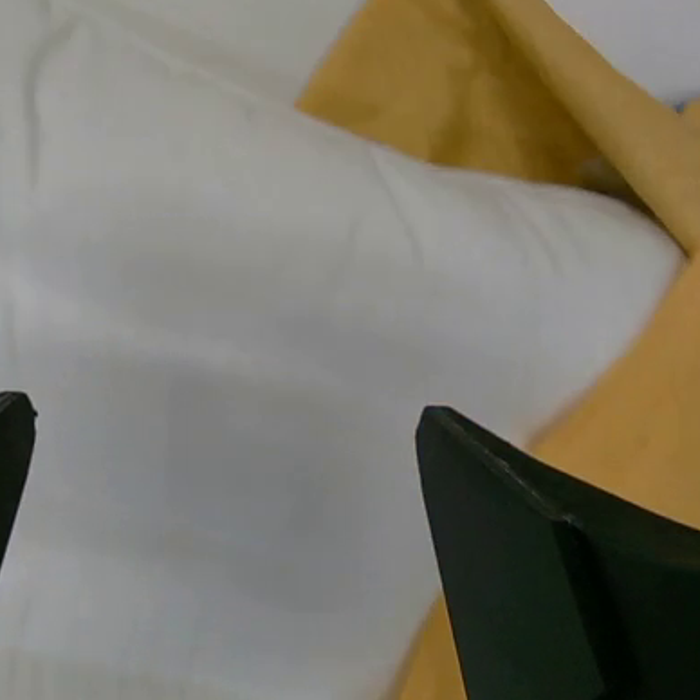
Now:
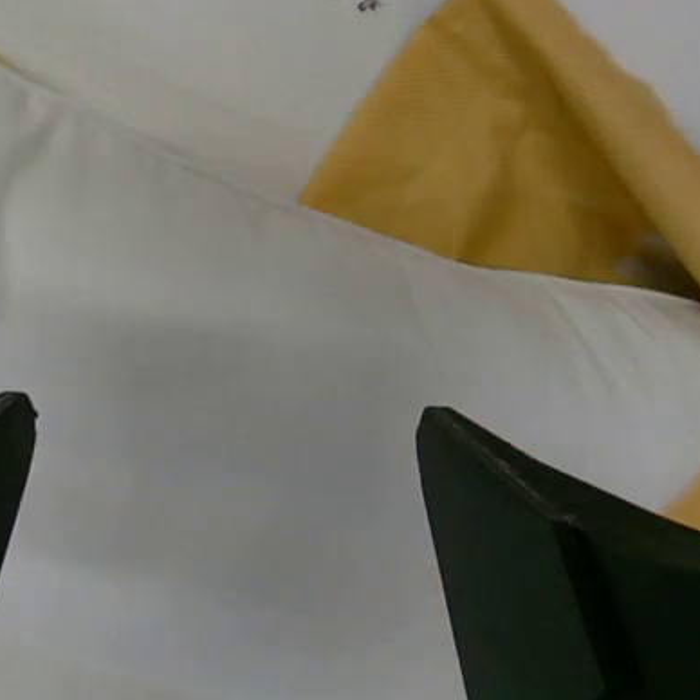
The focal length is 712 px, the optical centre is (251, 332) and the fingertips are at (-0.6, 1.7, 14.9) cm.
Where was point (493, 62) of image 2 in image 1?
[447, 11]
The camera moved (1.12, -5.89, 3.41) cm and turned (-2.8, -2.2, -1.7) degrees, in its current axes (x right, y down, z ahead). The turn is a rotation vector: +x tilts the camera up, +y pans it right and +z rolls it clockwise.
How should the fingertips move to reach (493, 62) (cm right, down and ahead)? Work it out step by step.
Match in image 1: (447, 11)
Lens distortion: small
Without the rotation = (447, 11) rotated by (2.8, 2.2, 1.7) degrees = (492, -29)
Parallax in y = -29 - 62 = -91 px
Pixels from centre = -29 - 332 = -361 px
Depth = (focal length * move down - pixels from centre * move ahead) / parallax = (712 * (-5.89) - (-361) * 3.41) / (-91) = (-4193.68 - (-1231.01)) / (-91) = -2962.67 / (-91) = 32.6 cm
Right of the camera = (x - centre x) * depth / focal length = (493 - 251) * 32.6 / 712 = 11.1 cm
Down from the camera = (y - centre y) * depth / focal length = (62 - 332) * 32.6 / 712 = -12.4 cm
Offset = (right, down, depth) - fingertips = (11.1, -12.4, 32.6) - (-0.6, 1.7, 14.9) = (11.7, -14.1, 17.7) cm
If I closed now, would that point be between the fingertips? no
